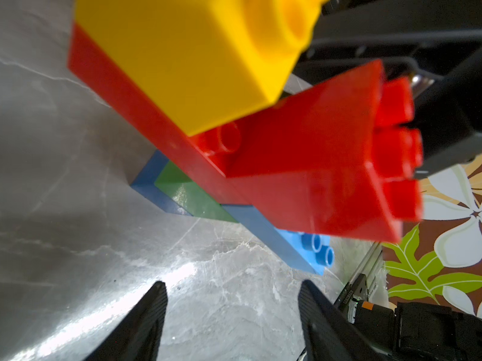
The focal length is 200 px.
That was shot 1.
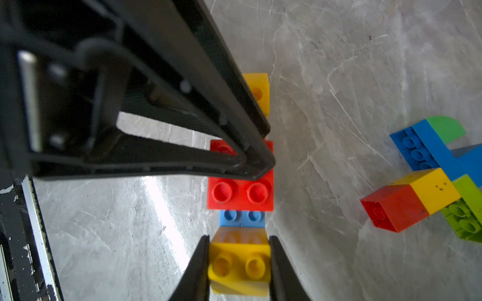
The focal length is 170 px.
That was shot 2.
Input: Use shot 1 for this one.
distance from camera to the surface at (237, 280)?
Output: 0.196 metres
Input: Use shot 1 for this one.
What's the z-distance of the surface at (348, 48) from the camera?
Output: 0.067 metres
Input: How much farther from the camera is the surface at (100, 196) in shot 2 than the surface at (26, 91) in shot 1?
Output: 0.120 metres
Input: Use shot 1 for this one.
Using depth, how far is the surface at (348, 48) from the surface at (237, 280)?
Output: 0.187 metres
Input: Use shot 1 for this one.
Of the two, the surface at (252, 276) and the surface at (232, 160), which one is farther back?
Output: the surface at (252, 276)
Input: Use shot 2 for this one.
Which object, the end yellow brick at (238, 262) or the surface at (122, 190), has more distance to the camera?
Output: the surface at (122, 190)
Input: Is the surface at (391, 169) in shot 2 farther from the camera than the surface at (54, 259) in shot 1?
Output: yes
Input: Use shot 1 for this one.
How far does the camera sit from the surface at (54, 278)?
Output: 0.102 metres
